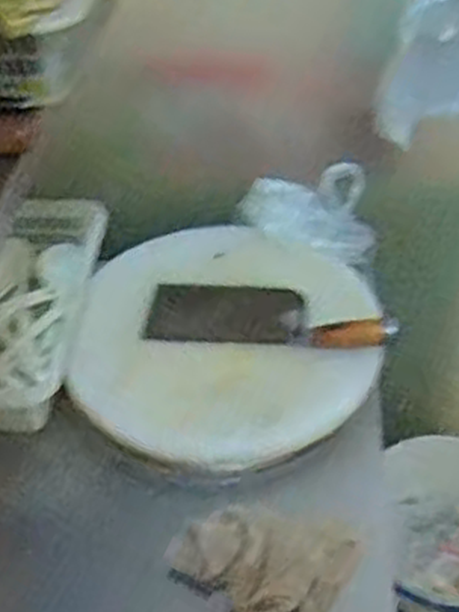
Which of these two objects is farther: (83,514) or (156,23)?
(156,23)

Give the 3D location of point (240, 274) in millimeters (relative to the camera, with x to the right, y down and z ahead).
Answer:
(14, -43, 1138)

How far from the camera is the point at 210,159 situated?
4.013ft

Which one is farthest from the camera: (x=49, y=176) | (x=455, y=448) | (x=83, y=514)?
(x=455, y=448)

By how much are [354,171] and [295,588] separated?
21.98 inches

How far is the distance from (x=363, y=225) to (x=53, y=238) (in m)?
0.426

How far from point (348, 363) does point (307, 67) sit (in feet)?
1.309

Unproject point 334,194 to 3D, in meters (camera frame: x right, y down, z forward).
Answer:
(0.141, -0.152, 1.171)

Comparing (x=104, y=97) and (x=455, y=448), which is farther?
(x=455, y=448)

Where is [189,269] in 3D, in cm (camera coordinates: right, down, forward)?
(-5.3, -4.8, 112.8)

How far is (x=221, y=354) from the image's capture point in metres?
1.013

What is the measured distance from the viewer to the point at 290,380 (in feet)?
3.282

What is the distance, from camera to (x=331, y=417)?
0.981 m

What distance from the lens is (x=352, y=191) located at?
3.852 ft

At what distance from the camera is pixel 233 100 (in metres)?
1.161

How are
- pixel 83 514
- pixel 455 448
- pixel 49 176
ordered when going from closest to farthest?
pixel 83 514 → pixel 49 176 → pixel 455 448

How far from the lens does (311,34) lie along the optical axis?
42.09 inches

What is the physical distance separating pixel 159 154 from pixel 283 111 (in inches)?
7.19

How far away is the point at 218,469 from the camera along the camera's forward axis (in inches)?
37.68

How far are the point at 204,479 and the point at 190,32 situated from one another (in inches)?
21.36

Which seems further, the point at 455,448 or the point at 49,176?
the point at 455,448

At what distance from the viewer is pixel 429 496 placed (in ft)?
5.244

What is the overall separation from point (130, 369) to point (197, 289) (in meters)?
0.141
